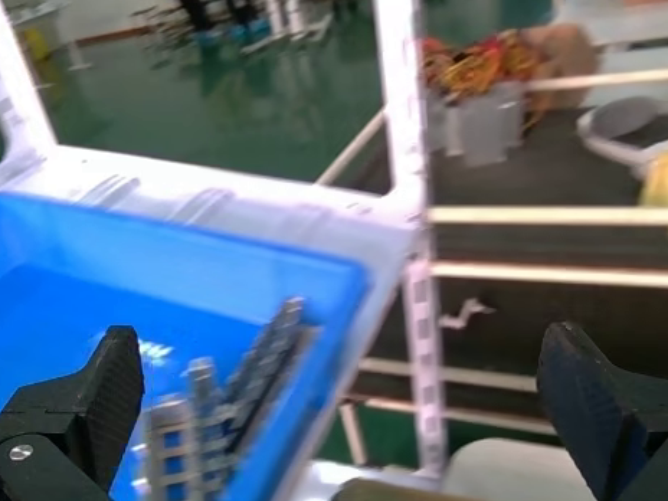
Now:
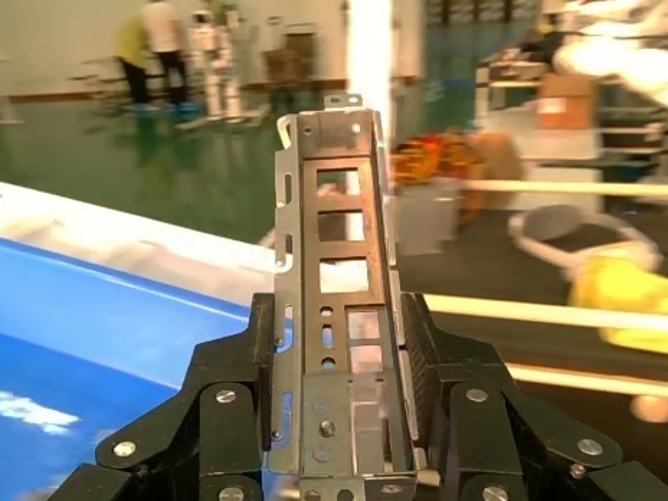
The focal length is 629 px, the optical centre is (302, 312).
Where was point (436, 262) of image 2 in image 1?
[501, 171]
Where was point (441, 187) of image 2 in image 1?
[503, 94]
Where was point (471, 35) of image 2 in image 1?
out of view
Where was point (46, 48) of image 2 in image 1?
out of view
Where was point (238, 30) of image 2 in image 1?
out of view
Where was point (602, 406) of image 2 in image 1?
out of view
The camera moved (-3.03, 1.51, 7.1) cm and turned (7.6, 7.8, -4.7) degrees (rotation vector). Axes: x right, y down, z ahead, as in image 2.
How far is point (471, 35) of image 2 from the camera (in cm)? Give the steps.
In image 1: out of view, so can't triangulate
Depth ≈ 538.4 cm
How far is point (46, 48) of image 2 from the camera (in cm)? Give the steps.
In image 1: out of view, so can't triangulate
Depth ≈ 629.5 cm
